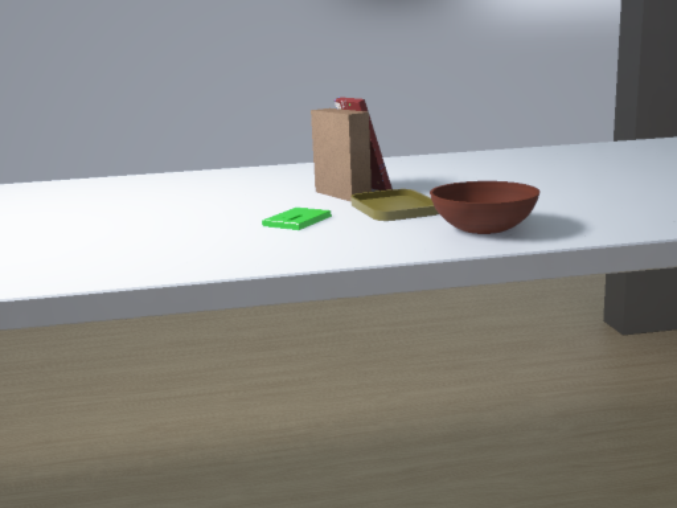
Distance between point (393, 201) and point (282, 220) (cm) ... 16.4
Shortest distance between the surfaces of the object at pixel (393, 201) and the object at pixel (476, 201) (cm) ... 3.0
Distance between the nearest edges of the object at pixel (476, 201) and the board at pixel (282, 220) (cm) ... 13.3
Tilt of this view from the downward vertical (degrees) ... 74
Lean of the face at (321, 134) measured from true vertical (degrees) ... 0
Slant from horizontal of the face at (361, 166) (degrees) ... 90
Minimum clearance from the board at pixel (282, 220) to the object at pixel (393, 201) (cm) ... 4.0
